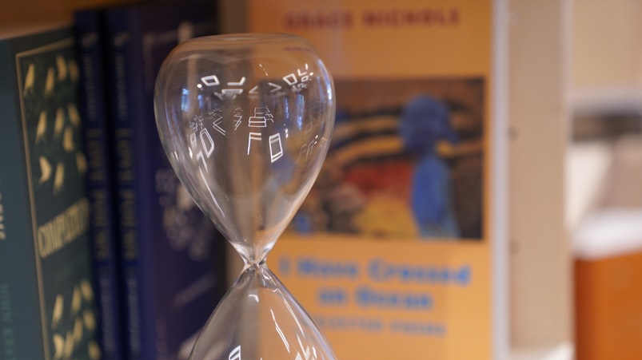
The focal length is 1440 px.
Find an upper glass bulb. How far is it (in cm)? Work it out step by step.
Pixel: (246, 129)
Endpoints: (237, 35), (259, 262)
Size in the image = sqrt((259 - 237)**2 + (262 - 35)**2) = 228 px
True size ~ 8.8 cm
Distance from the camera = focal length * true size / size in the image = 1440 * 8.8 / 228 = 55.6 cm
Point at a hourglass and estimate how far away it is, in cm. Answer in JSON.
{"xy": [251, 199], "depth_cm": 56.2}
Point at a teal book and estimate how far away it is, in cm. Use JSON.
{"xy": [28, 235], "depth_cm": 63.6}
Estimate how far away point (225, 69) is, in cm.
55.4
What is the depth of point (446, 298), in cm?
73.4
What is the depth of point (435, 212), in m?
0.73
